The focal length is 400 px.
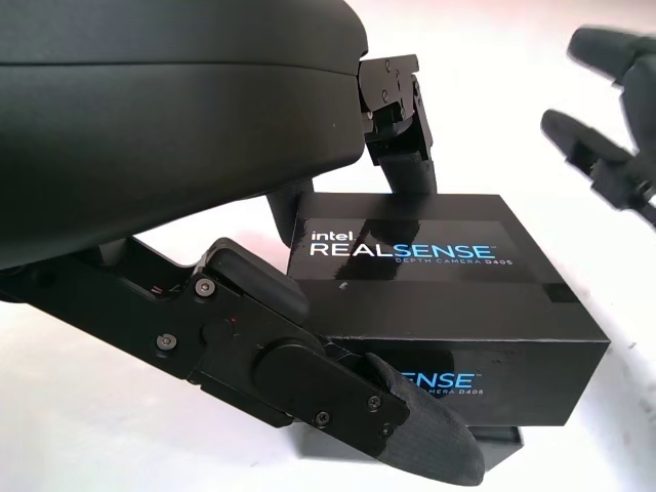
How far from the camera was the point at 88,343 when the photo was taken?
0.213 metres

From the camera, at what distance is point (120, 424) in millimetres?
189

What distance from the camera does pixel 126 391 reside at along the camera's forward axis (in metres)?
0.200

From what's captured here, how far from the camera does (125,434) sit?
0.613 ft

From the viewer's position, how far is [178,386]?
8.09 inches

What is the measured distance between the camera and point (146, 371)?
0.682 ft

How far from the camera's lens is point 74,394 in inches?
7.67
